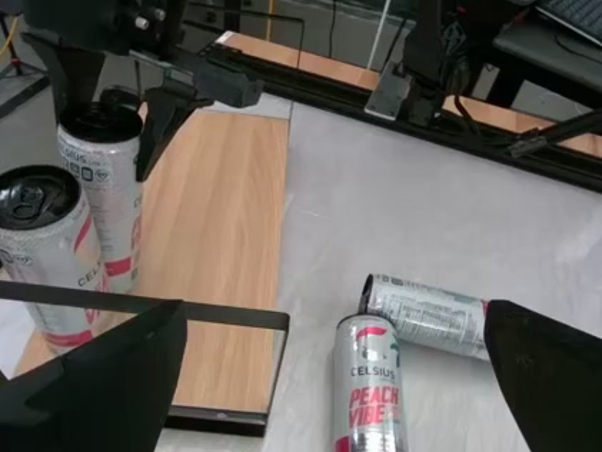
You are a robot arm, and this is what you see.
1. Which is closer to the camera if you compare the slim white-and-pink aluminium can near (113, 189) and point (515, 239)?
the slim white-and-pink aluminium can near (113, 189)
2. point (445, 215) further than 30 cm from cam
yes
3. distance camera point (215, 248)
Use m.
0.46 m
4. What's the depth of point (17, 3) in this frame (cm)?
28 cm
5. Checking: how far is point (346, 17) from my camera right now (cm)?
306 cm
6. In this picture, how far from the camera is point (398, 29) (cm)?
103 cm
